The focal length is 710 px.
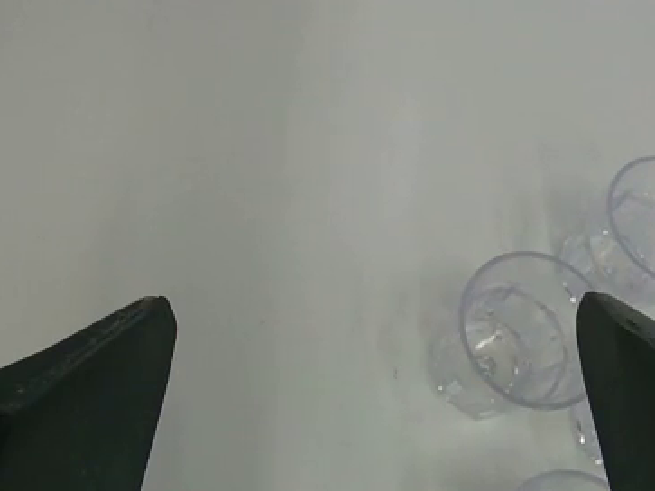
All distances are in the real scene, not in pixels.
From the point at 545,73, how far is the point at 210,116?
256 mm

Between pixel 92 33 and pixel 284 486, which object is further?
pixel 92 33

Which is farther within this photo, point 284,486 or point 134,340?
point 284,486

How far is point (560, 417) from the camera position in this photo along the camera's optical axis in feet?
1.404

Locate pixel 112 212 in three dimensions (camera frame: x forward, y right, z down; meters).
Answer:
(0.446, -0.133, -0.021)

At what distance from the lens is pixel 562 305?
0.456 meters

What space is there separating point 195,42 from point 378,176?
6.41 inches

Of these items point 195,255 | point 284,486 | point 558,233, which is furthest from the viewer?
point 558,233

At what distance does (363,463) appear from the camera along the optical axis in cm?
40.5

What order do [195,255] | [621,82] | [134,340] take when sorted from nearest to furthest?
[134,340]
[195,255]
[621,82]

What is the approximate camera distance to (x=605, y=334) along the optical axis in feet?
0.422

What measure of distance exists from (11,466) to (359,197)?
390mm

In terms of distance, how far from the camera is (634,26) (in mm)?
561

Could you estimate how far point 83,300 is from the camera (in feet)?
1.387

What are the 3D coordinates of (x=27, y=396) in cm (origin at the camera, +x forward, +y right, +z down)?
(9.4, -3.9, 2.0)

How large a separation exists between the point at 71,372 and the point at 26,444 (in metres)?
0.014

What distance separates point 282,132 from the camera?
482 millimetres

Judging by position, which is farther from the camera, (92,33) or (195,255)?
(92,33)

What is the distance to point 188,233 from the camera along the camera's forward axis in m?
0.446

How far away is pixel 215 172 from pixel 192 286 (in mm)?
79

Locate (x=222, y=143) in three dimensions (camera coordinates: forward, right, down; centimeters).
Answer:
(47.3, -6.9, -6.8)

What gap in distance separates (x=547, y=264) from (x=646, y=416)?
36.9cm

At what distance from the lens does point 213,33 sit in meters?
0.507
